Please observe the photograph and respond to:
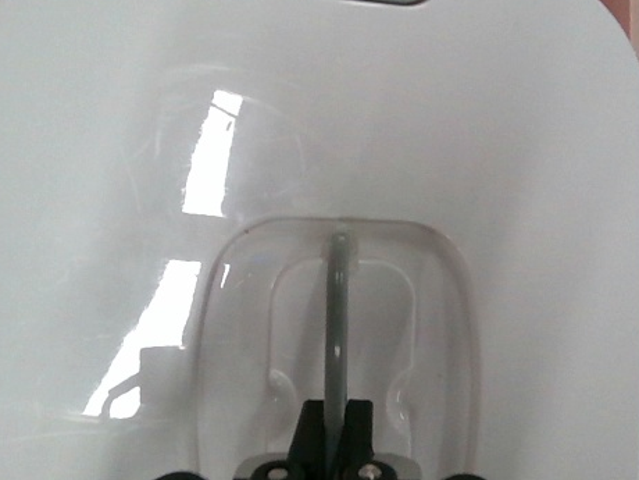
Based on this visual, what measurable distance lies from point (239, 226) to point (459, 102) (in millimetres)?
85

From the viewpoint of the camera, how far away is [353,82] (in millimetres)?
176

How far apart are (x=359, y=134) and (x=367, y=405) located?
0.286 feet

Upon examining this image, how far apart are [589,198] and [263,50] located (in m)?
0.120

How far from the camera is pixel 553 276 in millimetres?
181

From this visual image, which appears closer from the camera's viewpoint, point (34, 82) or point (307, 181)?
point (34, 82)

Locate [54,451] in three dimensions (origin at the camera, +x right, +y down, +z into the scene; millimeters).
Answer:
(-78, 63, 168)

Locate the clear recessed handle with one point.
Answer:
[336,308]

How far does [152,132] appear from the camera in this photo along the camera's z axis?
6.79 inches

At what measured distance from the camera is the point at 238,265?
18.4 cm

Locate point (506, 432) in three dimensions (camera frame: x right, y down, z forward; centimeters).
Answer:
(6.6, 6.8, 18.5)

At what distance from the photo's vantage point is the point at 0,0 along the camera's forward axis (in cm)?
15.4

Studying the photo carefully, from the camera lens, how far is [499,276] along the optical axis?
7.30 inches

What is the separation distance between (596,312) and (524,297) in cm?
2.5

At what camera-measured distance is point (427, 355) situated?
0.192 metres

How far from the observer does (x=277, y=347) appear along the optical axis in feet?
0.611
